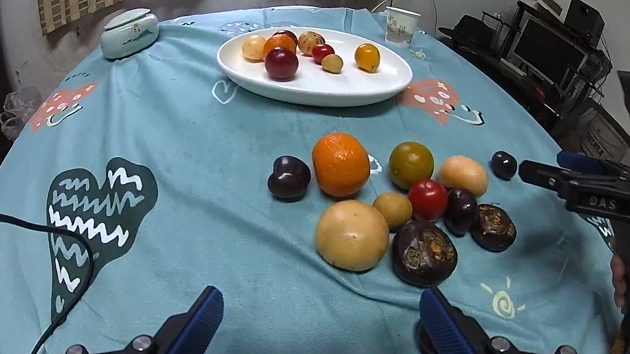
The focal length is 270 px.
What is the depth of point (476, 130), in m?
0.294
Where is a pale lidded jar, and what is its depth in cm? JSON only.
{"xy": [129, 33], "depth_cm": 33.2}
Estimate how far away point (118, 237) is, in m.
0.155
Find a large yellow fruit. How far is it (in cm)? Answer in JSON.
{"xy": [352, 235], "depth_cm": 14.9}
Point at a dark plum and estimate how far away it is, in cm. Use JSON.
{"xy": [289, 178], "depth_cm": 18.4}
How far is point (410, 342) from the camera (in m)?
0.141
